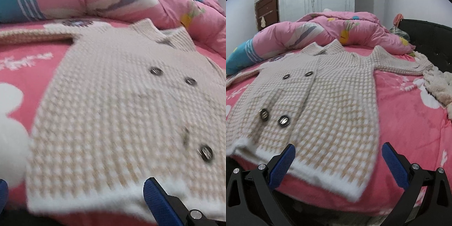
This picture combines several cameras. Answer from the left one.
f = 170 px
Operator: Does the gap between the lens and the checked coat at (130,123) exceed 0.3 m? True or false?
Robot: false
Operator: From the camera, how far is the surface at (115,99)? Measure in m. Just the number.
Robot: 0.240
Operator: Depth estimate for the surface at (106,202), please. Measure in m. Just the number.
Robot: 0.149
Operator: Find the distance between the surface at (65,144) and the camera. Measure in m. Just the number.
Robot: 0.192
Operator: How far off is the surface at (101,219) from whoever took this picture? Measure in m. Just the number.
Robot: 0.168
